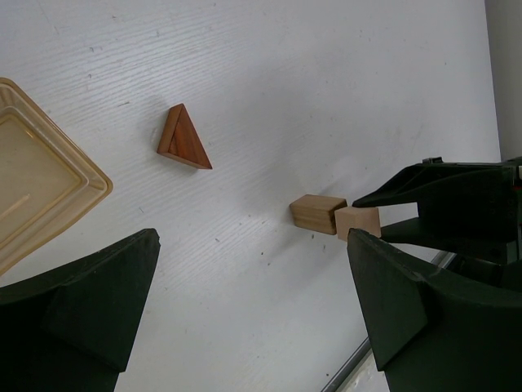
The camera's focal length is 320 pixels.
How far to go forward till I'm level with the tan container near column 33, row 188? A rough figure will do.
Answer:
The tan container near column 33, row 188 is 7 centimetres ahead.
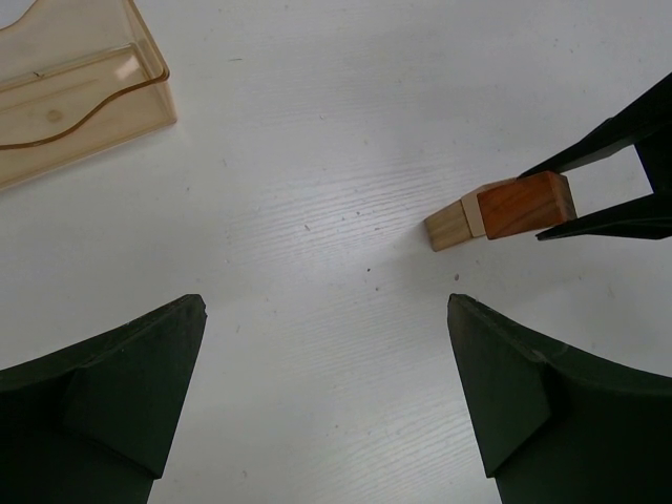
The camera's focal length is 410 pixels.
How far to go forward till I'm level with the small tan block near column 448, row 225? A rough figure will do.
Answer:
The small tan block near column 448, row 225 is 13 centimetres ahead.
